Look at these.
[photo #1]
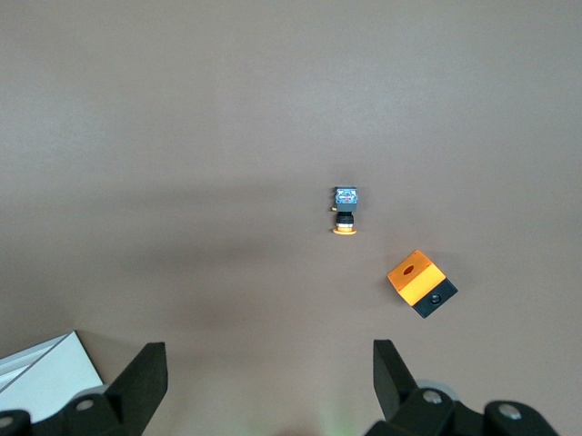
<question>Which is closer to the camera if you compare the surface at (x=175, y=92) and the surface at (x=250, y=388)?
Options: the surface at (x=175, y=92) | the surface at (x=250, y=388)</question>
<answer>the surface at (x=175, y=92)</answer>
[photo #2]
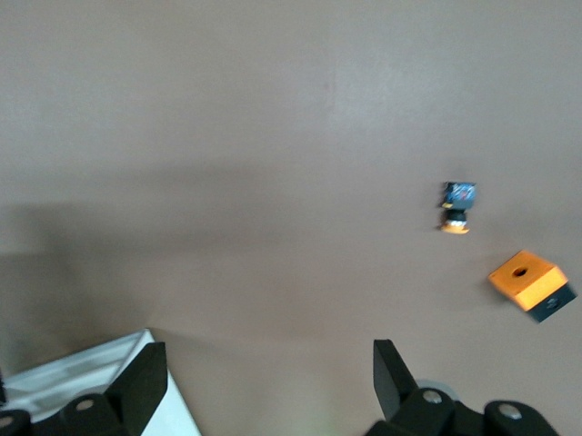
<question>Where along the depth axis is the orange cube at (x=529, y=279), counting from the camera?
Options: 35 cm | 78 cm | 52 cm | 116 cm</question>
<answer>52 cm</answer>
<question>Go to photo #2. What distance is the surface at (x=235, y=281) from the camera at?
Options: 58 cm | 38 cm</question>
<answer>58 cm</answer>
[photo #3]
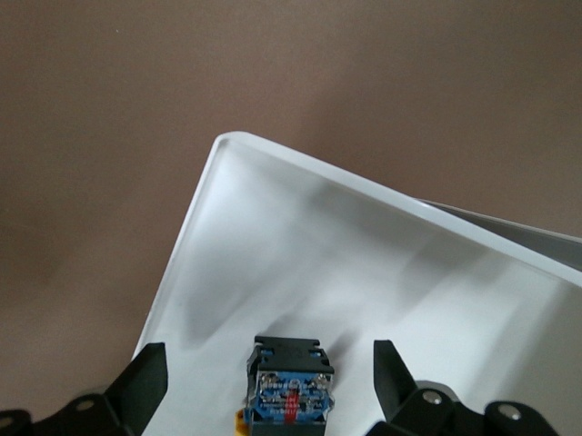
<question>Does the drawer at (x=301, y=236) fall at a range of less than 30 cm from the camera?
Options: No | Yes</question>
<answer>Yes</answer>
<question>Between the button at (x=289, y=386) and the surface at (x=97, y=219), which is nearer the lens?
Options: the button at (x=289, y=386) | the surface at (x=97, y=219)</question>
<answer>the button at (x=289, y=386)</answer>
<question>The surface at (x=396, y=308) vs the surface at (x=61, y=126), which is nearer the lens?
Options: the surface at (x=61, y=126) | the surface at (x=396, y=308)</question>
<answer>the surface at (x=396, y=308)</answer>
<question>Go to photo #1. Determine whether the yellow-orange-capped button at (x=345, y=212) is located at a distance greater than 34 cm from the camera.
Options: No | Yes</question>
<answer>Yes</answer>
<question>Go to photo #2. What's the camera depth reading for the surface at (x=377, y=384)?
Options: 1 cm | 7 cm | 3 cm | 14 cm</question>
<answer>14 cm</answer>
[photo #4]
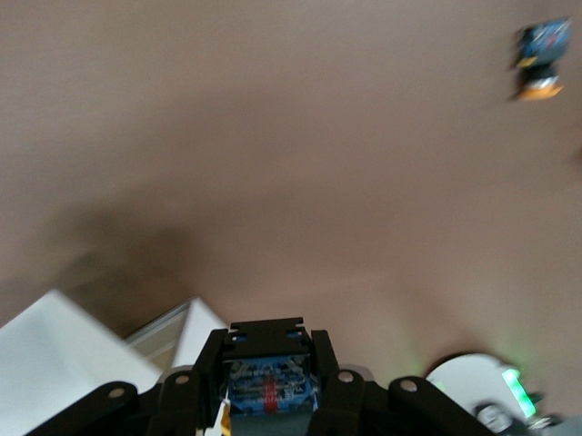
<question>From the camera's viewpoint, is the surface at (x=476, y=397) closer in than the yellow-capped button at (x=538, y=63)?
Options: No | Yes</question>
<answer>No</answer>
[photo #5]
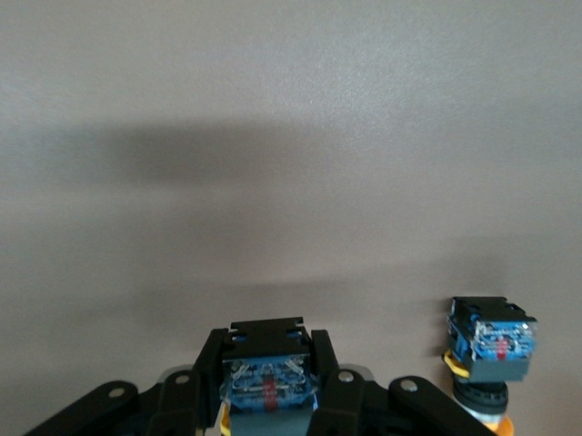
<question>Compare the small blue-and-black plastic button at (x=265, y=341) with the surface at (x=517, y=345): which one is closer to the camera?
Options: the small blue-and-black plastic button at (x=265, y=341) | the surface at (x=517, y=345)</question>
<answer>the small blue-and-black plastic button at (x=265, y=341)</answer>
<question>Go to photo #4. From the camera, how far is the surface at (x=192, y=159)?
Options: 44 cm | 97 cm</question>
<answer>44 cm</answer>
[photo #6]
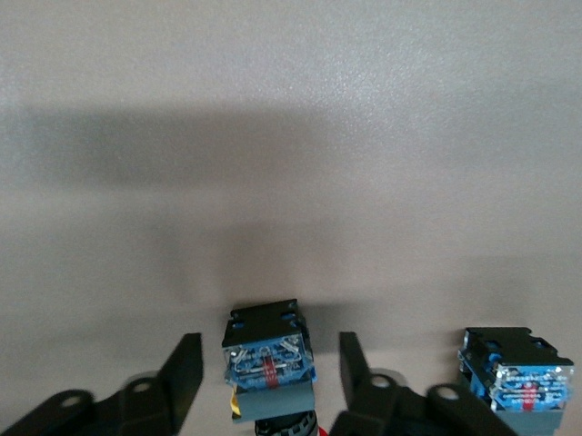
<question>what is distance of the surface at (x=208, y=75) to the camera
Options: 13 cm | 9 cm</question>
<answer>13 cm</answer>
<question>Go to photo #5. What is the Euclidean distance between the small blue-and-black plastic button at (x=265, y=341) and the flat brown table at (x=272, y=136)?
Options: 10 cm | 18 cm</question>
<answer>10 cm</answer>
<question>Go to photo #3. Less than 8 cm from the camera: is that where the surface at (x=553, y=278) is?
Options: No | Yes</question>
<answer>No</answer>
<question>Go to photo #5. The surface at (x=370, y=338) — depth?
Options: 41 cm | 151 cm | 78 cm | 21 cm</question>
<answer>21 cm</answer>
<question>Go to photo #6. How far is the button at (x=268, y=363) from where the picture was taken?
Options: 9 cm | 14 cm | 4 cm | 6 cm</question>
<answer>14 cm</answer>
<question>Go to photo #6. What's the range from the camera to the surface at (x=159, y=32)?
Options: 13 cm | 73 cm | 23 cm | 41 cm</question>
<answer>13 cm</answer>
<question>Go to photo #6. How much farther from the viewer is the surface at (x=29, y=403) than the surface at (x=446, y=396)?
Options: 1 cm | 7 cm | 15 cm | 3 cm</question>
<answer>7 cm</answer>
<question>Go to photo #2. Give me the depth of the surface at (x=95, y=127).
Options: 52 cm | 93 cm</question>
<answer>52 cm</answer>
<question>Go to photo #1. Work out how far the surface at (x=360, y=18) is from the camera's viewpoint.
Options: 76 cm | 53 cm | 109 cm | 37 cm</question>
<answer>53 cm</answer>
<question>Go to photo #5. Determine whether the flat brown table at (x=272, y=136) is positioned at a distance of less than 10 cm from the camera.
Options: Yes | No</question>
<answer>No</answer>
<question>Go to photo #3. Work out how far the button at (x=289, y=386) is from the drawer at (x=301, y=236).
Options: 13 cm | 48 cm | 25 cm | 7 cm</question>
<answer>7 cm</answer>
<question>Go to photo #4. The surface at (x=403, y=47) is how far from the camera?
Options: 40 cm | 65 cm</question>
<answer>40 cm</answer>
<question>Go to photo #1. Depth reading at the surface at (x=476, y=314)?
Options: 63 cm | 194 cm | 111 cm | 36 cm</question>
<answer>63 cm</answer>
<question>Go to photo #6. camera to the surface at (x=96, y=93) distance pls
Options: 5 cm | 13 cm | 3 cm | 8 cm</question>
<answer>13 cm</answer>
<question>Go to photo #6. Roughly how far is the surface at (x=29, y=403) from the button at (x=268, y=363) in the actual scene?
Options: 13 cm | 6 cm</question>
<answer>13 cm</answer>
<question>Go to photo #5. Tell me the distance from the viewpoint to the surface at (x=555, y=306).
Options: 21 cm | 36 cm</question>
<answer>21 cm</answer>
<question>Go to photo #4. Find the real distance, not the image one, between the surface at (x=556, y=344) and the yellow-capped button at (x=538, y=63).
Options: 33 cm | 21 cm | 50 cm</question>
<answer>50 cm</answer>
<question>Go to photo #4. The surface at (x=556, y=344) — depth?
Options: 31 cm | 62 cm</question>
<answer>62 cm</answer>
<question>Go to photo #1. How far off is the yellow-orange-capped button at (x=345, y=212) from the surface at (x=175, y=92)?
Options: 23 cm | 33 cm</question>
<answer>33 cm</answer>
